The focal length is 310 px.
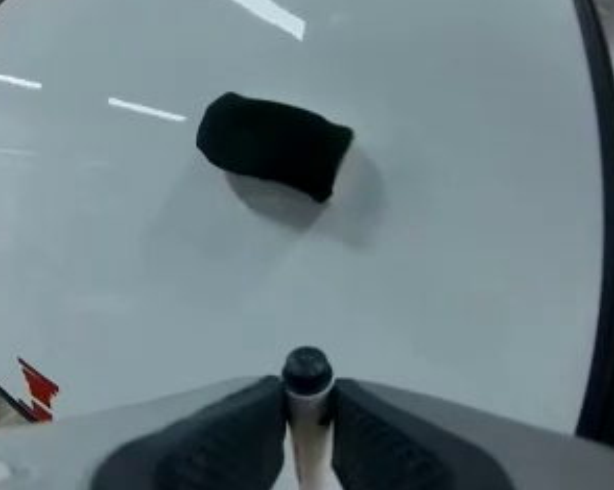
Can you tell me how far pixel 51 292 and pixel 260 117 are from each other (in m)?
0.37

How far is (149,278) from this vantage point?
11.36 inches

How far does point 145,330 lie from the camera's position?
29.2 cm

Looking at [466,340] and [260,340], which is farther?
[260,340]

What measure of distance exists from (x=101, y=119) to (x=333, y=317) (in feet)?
1.11

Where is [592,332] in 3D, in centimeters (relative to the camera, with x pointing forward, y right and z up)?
(17.7, 20.3, -6.6)

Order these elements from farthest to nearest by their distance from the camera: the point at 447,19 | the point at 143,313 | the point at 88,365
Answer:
the point at 88,365, the point at 143,313, the point at 447,19

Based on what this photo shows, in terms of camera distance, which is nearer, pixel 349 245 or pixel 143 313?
pixel 349 245

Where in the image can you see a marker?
(310, 447)

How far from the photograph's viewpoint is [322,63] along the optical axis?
0.764 ft

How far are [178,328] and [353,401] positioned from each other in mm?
228

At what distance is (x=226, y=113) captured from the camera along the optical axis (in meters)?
0.22

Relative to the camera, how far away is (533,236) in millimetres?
190

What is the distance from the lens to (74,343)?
33.6cm

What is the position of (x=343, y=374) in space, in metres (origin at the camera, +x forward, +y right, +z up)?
(0.232, 0.028, -0.099)

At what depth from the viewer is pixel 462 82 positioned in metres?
0.20

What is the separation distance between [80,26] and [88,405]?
1.735 ft

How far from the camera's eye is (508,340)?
0.642 ft
